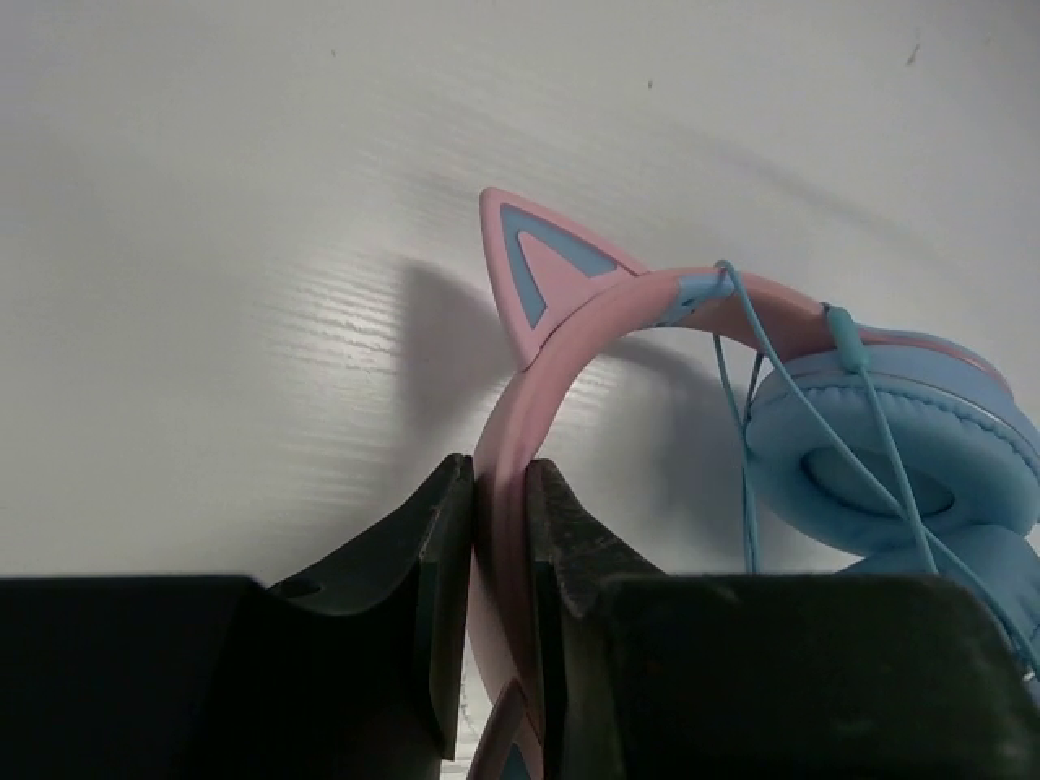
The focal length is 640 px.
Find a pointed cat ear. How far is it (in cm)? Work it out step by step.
Location: (550, 267)
Opposite edges: (483, 194), (575, 310)
Size in pixels = sqrt((575 - 483)^2 + (310 - 194)^2) = 148 px
True size ≈ 3.9 cm
Depth = focal length * true size / size in pixels = 640 * 3.9 / 148 = 16.9 cm
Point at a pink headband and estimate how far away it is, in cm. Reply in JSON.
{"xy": [572, 293], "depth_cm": 15.9}
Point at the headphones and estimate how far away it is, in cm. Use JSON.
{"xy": [889, 442], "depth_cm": 17.2}
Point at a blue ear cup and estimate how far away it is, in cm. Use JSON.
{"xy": [969, 446], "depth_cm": 16.5}
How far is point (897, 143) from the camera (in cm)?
32.2
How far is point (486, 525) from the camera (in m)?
0.130
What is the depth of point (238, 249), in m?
0.176
